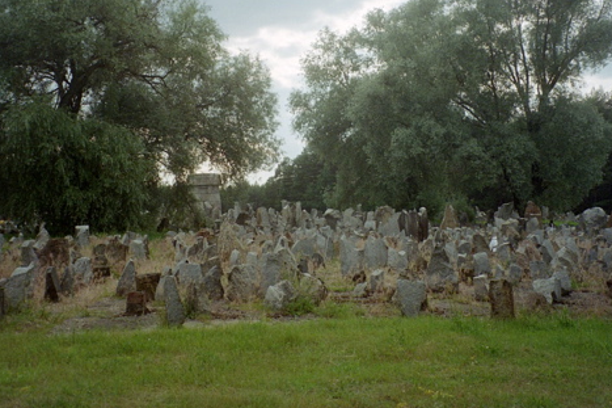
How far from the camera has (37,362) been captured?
4354 mm

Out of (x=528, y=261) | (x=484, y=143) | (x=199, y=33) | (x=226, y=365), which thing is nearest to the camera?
(x=226, y=365)

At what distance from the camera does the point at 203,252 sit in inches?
405

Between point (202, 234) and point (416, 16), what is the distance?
18598 millimetres

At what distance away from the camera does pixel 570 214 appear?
23.2 m

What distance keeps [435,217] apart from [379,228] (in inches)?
385

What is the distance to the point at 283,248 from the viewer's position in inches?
344

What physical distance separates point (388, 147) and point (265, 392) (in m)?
23.0

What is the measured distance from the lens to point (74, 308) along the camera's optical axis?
676 centimetres

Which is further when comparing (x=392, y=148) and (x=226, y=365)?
(x=392, y=148)

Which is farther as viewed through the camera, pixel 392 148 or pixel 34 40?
pixel 392 148

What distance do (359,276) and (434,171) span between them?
1689 centimetres

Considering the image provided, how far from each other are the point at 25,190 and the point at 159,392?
14.1 metres

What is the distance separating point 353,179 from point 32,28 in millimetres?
19719

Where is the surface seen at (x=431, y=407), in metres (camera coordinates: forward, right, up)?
(3.78, 0.82, -1.32)

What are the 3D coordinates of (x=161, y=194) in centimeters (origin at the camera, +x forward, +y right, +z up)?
(1996, -501, 33)

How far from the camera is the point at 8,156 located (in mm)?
15922

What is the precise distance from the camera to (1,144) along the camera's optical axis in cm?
1619

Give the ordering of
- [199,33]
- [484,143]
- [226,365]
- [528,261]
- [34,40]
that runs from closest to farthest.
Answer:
[226,365], [528,261], [34,40], [199,33], [484,143]

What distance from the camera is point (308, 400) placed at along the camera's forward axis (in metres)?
3.84

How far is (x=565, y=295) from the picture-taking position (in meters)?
7.80

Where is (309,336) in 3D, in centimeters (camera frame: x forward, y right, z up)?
(549, 4, -126)

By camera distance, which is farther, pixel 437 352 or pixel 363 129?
pixel 363 129
